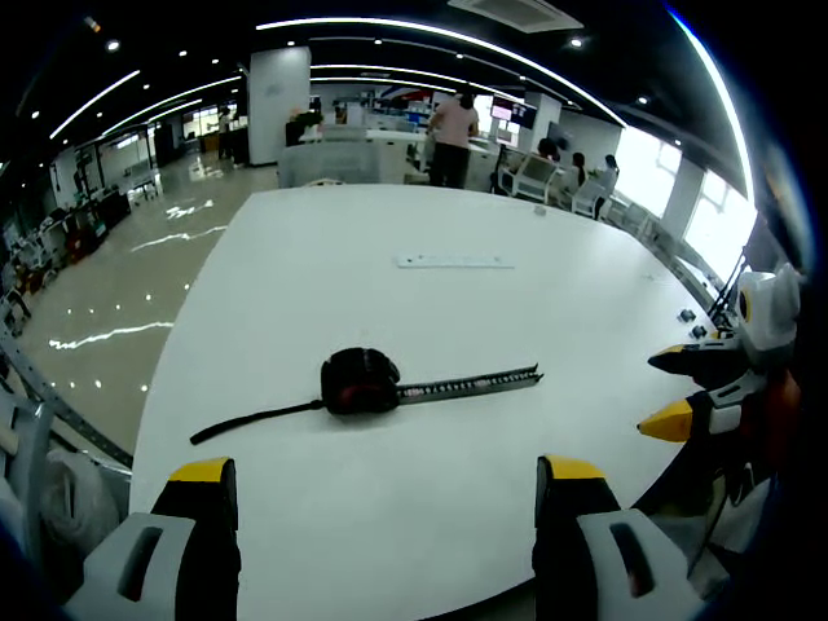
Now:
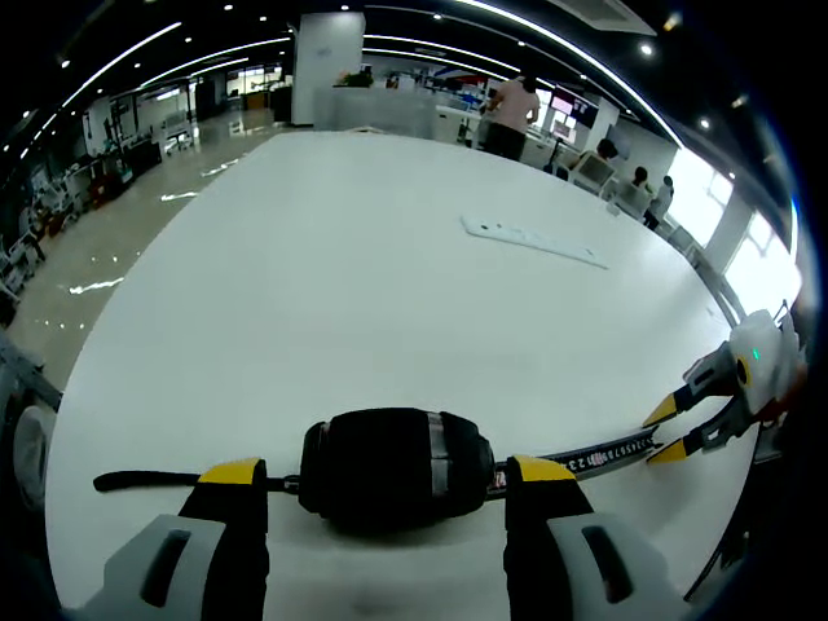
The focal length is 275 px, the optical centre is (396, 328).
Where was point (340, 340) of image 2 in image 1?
[327, 339]
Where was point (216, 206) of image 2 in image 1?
[226, 266]
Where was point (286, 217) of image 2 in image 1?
[280, 272]
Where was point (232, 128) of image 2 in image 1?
[192, 172]
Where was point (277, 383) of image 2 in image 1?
[298, 364]
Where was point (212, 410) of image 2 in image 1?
[265, 382]
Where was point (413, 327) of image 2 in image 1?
[364, 328]
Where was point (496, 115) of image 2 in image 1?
[438, 134]
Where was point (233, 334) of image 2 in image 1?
[268, 344]
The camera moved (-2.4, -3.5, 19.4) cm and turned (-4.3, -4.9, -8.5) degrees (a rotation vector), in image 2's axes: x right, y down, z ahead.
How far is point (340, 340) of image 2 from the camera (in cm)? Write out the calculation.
In image 1: (327, 339)
Lens distortion: small
Without the rotation = (327, 339) rotated by (4.3, 4.9, 8.5) degrees = (352, 310)
Disparity in y = 310 - 340 = -30 px
Pixels from centre = 310 - 328 = -18 px
Depth = (focal length × move down - pixels from centre × move ahead) / disparity = (275 × (-3.5) - (-18) × 19.4) / (-30) = (-962.5 - (-349.2)) / (-30) = -613.3 / (-30) = 20.4 cm
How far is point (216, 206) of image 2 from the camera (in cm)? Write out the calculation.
In image 1: (226, 266)
Lens distortion: too large to triangulate
Depth by eye ≈ 32.0 cm
